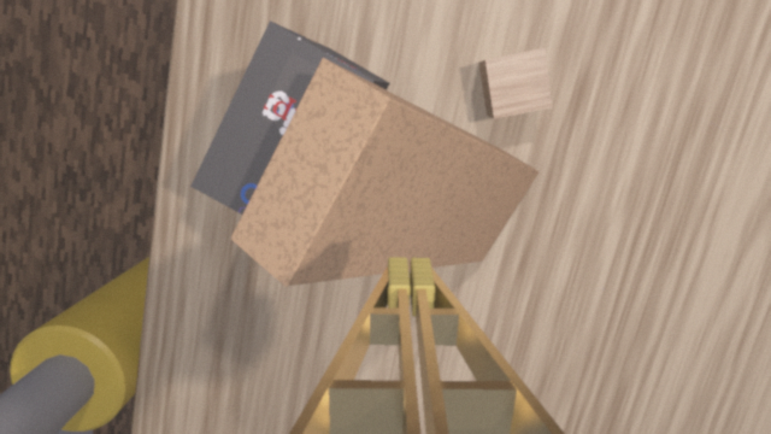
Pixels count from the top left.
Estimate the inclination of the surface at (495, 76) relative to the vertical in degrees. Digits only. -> 89
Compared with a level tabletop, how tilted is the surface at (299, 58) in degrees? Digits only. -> 0
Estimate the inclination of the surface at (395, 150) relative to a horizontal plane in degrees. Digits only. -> 61
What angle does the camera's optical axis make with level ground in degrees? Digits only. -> 76
